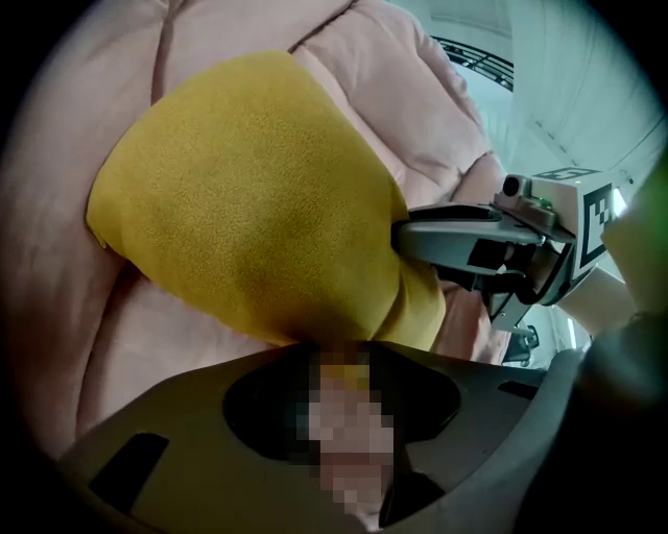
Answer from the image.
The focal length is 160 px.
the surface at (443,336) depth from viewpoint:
20 centimeters
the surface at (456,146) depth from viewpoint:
19 centimeters
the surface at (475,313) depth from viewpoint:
19 centimeters
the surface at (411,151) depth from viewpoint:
20 centimeters
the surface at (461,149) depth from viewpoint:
19 centimeters
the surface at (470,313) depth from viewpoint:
20 centimeters
